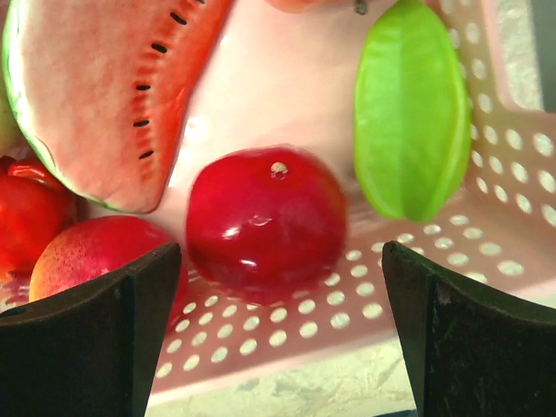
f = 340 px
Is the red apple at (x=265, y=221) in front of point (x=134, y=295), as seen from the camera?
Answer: Nope.
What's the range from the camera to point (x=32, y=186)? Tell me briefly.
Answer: That's 16.5 cm.
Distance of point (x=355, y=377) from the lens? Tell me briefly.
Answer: I'd say 25.1 cm.
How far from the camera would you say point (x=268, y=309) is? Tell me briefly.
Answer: About 17.8 cm.
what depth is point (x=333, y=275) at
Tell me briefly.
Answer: It's roughly 18.3 cm from the lens.
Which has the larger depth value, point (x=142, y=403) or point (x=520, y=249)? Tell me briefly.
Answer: The farther one is point (x=520, y=249).
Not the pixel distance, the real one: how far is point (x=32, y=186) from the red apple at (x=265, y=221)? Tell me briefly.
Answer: I'd say 12.1 cm.
